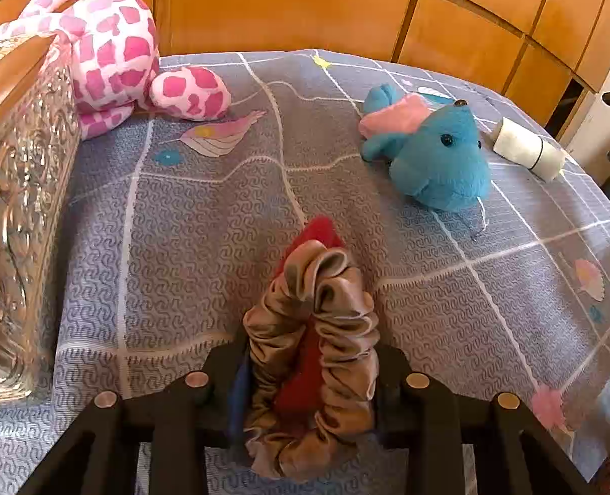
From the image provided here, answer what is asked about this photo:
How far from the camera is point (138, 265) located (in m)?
0.133

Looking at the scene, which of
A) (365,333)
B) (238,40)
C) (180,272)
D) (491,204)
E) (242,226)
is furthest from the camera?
(238,40)

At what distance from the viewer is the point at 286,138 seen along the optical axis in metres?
0.221

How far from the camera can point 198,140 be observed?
0.206 m

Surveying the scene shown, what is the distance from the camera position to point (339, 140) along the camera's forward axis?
23.5cm

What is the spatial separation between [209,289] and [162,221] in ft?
0.164

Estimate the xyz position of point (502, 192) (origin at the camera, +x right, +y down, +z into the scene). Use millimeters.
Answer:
(186, -51, 246)

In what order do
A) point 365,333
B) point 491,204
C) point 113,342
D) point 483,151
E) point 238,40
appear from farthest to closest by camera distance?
1. point 238,40
2. point 483,151
3. point 491,204
4. point 113,342
5. point 365,333

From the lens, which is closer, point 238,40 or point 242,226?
point 242,226

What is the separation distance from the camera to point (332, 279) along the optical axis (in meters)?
0.084

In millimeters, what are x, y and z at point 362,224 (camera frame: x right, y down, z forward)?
(34, -13, 179)

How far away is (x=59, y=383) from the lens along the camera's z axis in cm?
8.6

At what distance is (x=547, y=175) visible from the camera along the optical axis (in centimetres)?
29.1

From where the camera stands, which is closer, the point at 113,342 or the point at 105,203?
the point at 113,342

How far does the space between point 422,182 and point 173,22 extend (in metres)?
0.382

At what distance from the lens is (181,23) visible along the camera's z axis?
0.310m

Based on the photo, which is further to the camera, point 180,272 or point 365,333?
point 180,272

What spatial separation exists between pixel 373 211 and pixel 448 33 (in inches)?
20.12

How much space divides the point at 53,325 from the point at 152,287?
0.052m

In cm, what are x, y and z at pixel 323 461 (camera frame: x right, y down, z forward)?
(0.5, 6.2, 7.4)

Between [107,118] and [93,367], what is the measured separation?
0.587 ft

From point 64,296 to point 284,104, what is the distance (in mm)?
232

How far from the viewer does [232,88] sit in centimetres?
26.8
